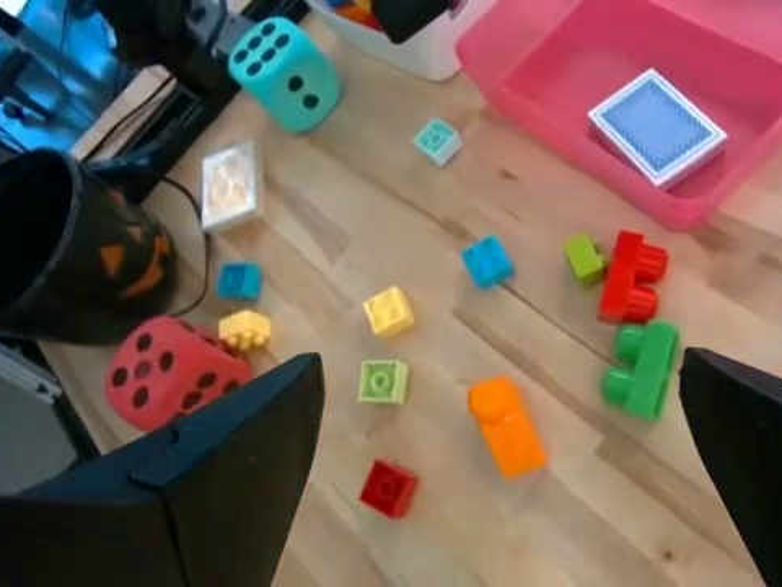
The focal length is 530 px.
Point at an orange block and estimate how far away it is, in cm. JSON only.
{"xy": [496, 405], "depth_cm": 35.0}
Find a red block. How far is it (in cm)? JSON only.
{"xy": [391, 481], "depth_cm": 38.8}
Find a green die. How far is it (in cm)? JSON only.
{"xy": [385, 374], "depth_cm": 42.1}
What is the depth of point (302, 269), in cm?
51.0
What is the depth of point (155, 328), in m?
0.436
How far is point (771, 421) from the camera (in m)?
0.080
